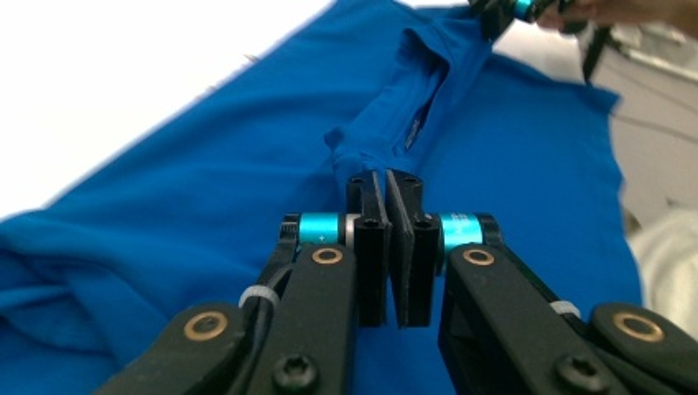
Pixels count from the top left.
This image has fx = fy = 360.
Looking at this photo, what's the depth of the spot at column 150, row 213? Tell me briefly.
Around 6.1 inches.
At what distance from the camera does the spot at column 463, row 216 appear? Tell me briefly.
Estimated at 3.6 inches.
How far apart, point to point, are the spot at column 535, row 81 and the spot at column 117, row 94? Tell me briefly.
The distance is about 11.3 inches.
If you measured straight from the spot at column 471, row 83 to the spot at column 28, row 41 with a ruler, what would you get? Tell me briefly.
~10.9 inches
